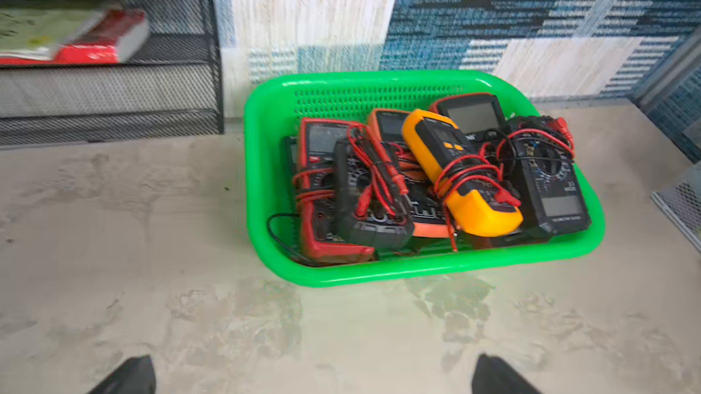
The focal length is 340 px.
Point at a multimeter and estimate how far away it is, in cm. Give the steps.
Location: (482, 205)
Edges: (415, 110), (504, 234)
Span in the image = sqrt((504 - 415)**2 + (234 - 110)**2) = 153 px
Real span ~ 14.2 cm
Distance from the camera = focal length * real span / span in the image = 340 * 14.2 / 153 = 31.6 cm
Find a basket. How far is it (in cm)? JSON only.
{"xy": [289, 98], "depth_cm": 42.3}
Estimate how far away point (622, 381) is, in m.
0.348
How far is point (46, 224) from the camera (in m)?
0.392
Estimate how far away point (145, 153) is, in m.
0.466
